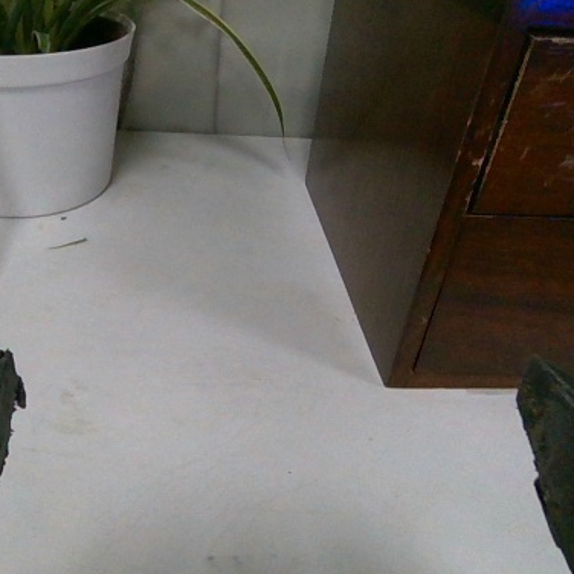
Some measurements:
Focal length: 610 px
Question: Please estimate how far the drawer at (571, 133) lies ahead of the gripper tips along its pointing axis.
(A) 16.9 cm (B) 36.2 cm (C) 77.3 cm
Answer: A

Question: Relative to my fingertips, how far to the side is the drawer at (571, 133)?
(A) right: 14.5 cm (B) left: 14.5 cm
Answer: A

